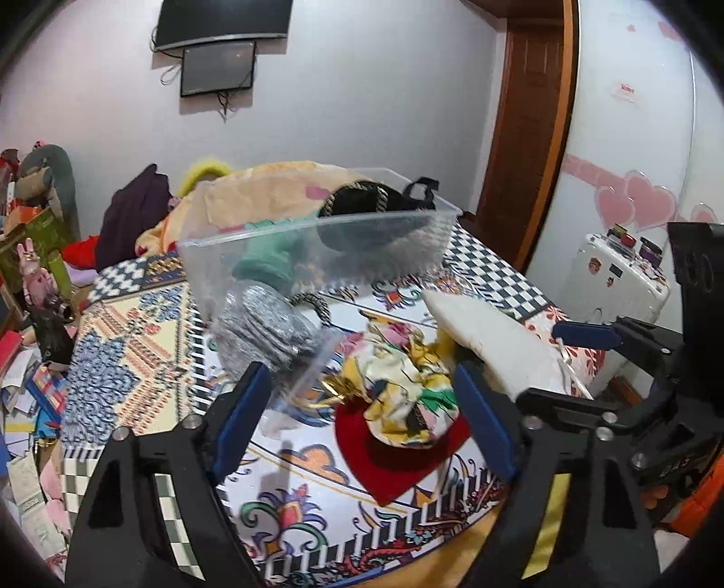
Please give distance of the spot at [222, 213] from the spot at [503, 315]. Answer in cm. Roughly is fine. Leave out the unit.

32

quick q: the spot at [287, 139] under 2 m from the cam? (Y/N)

Y

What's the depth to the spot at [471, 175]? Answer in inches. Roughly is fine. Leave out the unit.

85

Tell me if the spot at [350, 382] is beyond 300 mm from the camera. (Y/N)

N

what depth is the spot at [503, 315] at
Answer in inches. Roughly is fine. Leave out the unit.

6

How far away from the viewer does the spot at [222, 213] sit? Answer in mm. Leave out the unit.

301

